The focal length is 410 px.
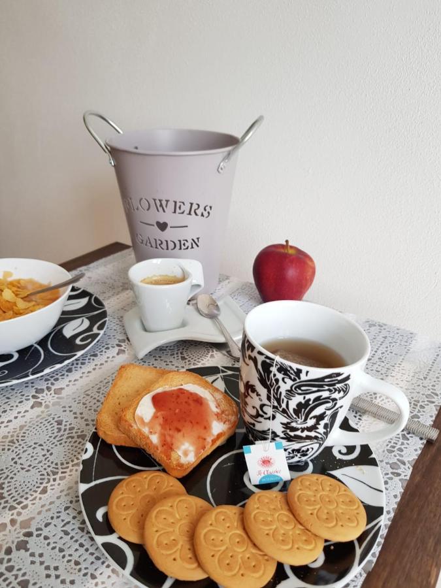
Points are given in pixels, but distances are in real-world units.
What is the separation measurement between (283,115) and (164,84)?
33cm

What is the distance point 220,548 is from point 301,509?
7 centimetres

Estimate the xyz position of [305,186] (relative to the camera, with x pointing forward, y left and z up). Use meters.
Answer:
(0.89, -0.19, 0.23)

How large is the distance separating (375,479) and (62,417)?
0.34 meters

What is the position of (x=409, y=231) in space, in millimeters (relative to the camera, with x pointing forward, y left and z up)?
(820, -378, 125)

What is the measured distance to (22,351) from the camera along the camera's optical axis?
54 cm

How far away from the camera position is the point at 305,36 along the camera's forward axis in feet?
2.56

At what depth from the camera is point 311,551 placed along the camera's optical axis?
0.30 m

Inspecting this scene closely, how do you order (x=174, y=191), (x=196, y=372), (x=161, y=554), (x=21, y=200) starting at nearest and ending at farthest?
(x=161, y=554)
(x=196, y=372)
(x=174, y=191)
(x=21, y=200)

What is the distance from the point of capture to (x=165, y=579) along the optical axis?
11.3 inches

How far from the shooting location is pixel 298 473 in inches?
15.1

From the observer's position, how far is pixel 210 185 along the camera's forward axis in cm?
64

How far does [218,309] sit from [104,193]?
30.9 inches

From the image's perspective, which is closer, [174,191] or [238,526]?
[238,526]

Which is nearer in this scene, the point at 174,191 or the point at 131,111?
the point at 174,191

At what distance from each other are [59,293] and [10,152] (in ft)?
3.75

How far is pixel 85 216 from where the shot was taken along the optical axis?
1.36 metres

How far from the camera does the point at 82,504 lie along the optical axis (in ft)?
1.10

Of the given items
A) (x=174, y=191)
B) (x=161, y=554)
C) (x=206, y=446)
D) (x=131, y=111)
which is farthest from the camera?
(x=131, y=111)

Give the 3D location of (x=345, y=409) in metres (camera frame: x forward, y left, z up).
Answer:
(0.38, -0.11, -0.11)

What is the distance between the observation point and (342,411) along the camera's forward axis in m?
0.37

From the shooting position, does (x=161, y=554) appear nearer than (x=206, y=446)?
Yes

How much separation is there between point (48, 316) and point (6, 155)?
1238mm
